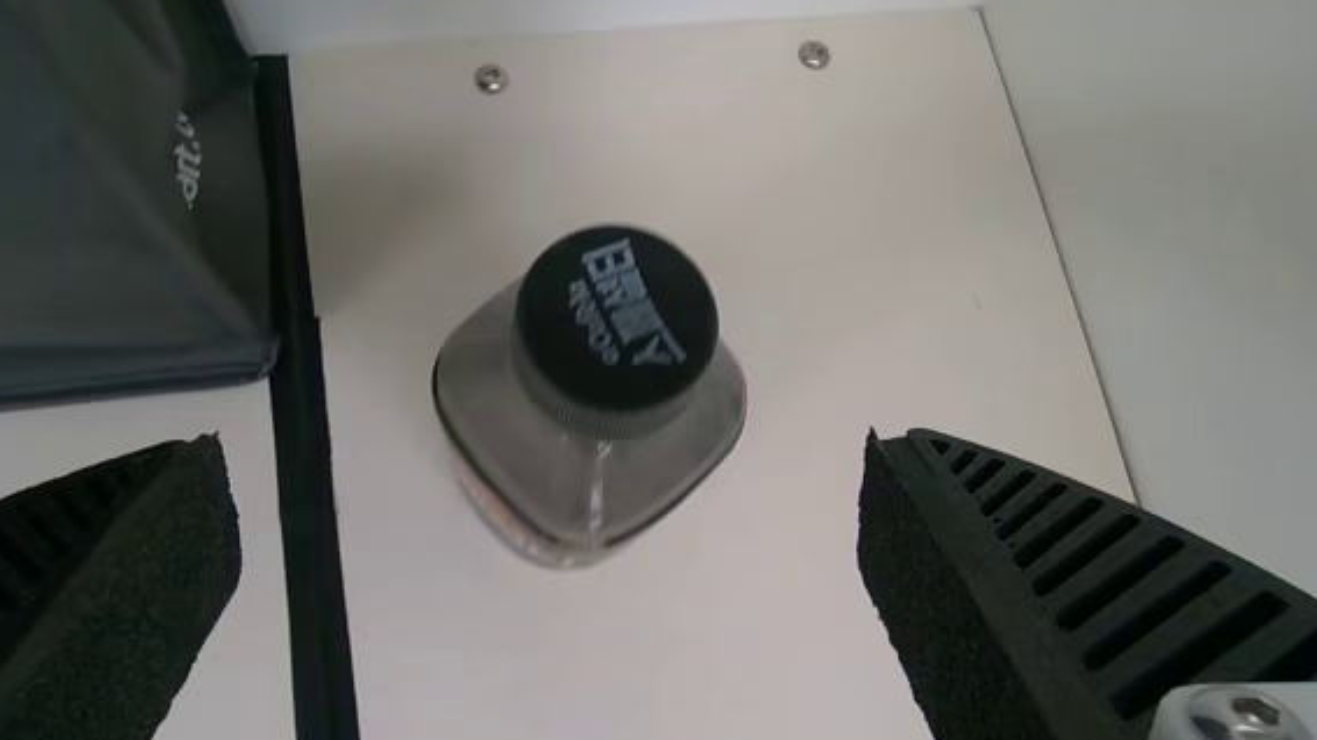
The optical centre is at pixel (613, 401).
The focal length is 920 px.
**Hey, could you tell me where the bottle sits relative to the gripper camera? Give me x, y, z in inches, with the axes defined as x right, y down, z forward.**
(-0.2, -0.1, 6.6)

